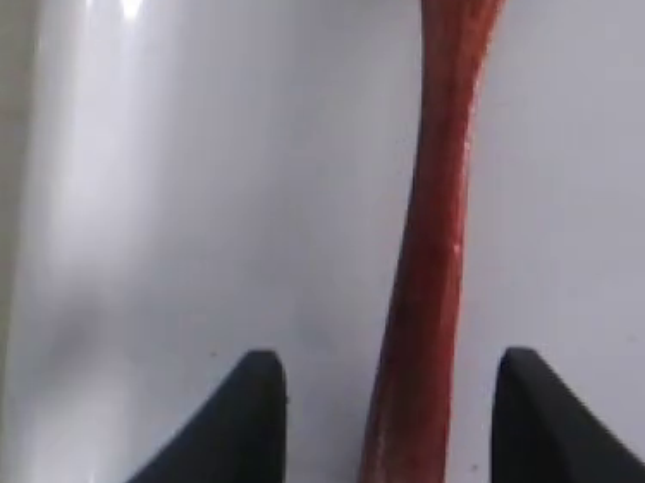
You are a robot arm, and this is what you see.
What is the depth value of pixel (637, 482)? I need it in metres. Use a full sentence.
From the lens, pixel (637, 482) is about 0.084m away.
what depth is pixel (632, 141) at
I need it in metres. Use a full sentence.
Along the camera's viewing axis, pixel (632, 141) is 0.135m out.
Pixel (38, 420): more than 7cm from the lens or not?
yep
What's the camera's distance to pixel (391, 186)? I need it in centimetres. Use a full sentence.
The camera sees pixel (391, 186) at a depth of 14.1cm.
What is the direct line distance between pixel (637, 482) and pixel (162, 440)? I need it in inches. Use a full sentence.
Measured in 3D, the distance from pixel (637, 482) to pixel (162, 440) is 3.8in.
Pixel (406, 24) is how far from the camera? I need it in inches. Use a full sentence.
Pixel (406, 24) is at a depth of 5.3in.
